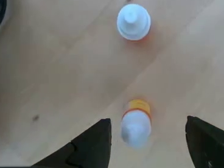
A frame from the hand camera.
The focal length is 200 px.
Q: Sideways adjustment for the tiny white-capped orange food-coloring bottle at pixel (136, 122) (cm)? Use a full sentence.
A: Compared with the fingertips, the tiny white-capped orange food-coloring bottle at pixel (136, 122) sits off to the side by 0.6cm to the left.
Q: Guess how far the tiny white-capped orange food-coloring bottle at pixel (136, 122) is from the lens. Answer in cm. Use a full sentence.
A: The depth of the tiny white-capped orange food-coloring bottle at pixel (136, 122) is 10.6cm.
